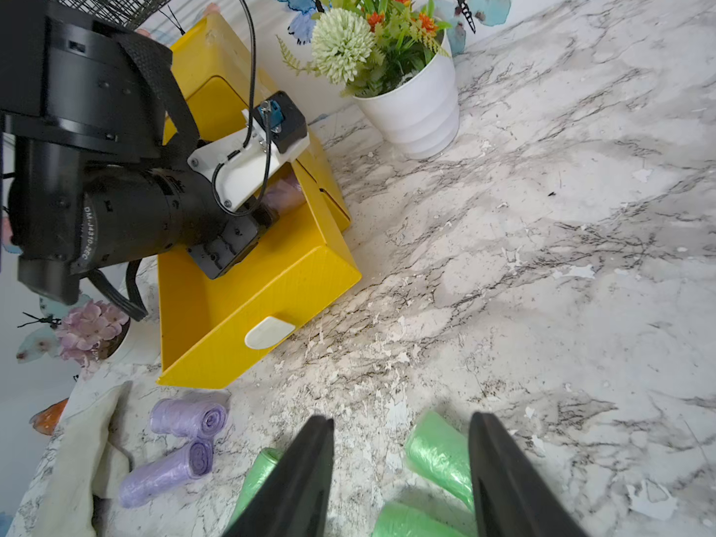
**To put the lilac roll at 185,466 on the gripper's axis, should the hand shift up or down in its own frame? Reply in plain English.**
In the tool frame, pointing straight at the lilac roll at 185,466 requires the gripper to move down.

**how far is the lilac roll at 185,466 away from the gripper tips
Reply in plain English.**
The straight-line distance between the gripper tips and the lilac roll at 185,466 is 0.379 m.

